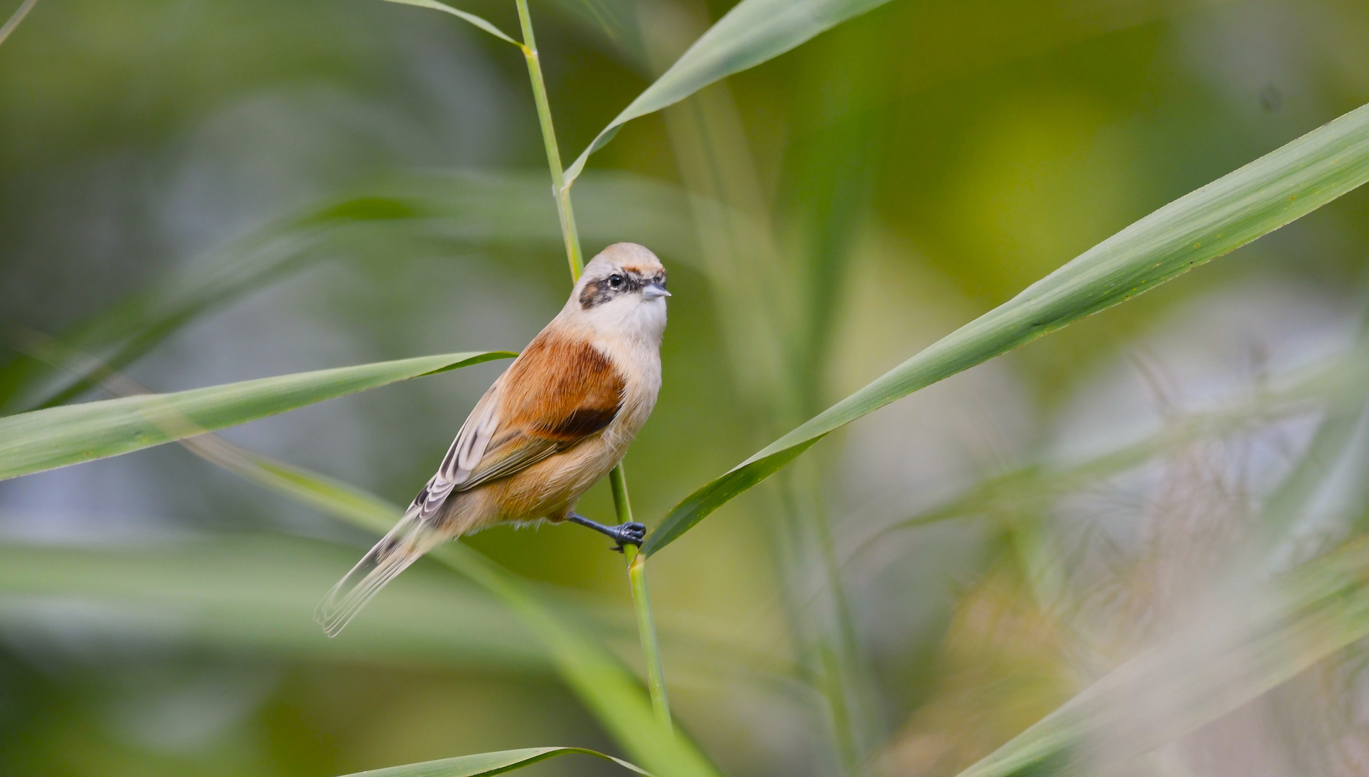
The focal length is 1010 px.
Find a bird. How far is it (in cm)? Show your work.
Position in the image: (539, 426)
Opposite edges: (337, 634), (663, 267)
Span in pixels = sqrt((663 - 337)^2 + (634 - 267)^2) = 491 px
True span ≈ 10.5 cm
Depth = focal length * true span / span in pixels = 1010 * 10.5 / 491 = 21.6 cm
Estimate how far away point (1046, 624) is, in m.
0.205
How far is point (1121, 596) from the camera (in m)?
0.198
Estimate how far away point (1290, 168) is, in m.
0.138
